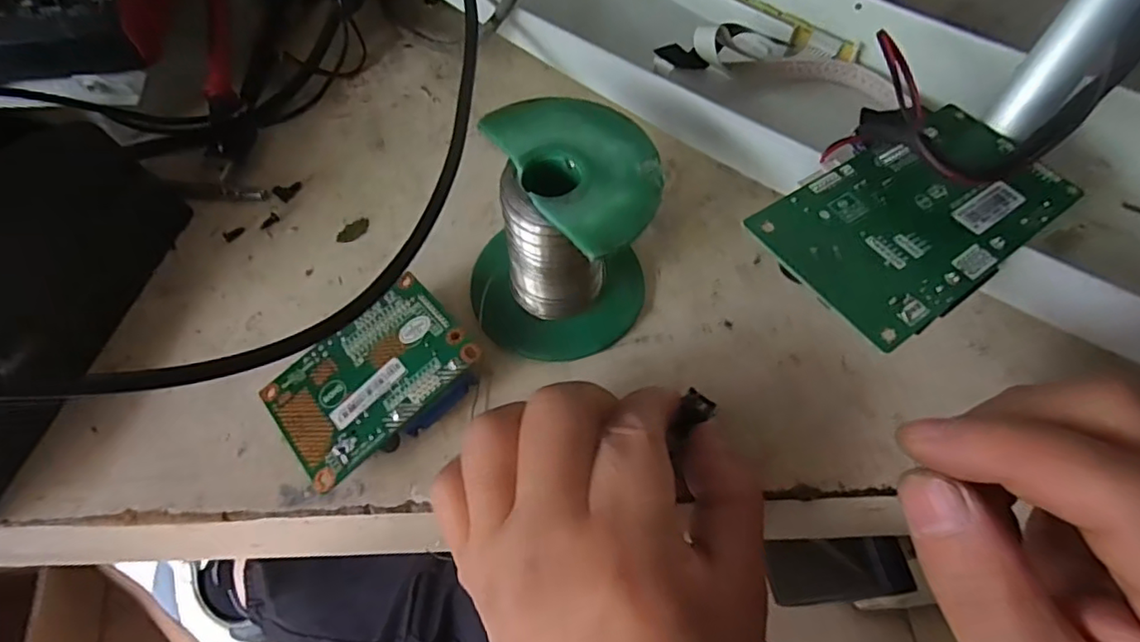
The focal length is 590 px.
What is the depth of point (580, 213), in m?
0.183
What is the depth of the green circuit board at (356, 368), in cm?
21.4
